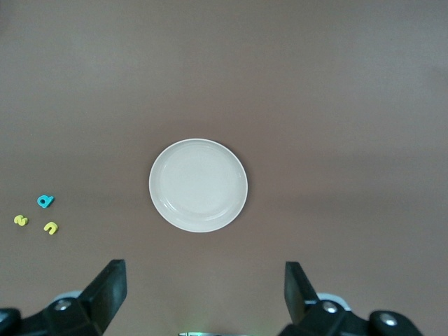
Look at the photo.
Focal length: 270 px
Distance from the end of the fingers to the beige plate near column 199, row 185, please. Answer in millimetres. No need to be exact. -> About 404 millimeters
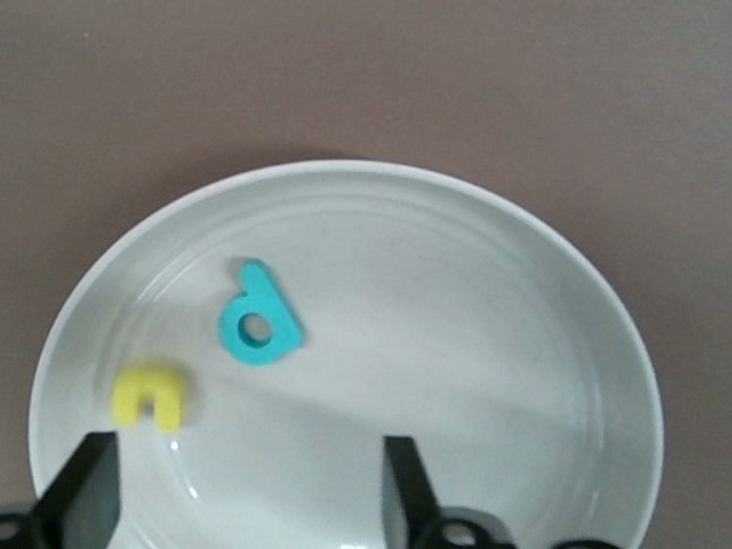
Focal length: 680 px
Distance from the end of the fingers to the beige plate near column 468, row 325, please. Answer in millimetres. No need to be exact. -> About 89 millimeters
